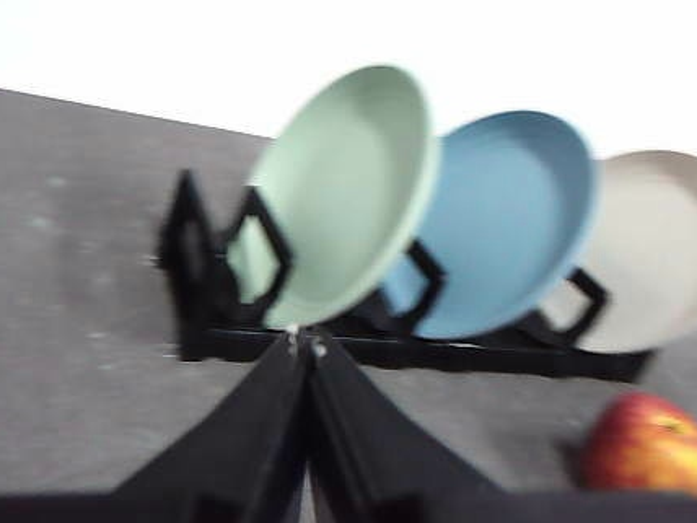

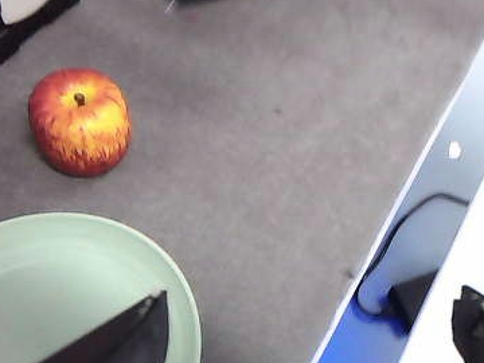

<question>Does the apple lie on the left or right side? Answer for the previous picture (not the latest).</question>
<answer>right</answer>
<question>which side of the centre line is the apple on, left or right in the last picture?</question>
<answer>left</answer>
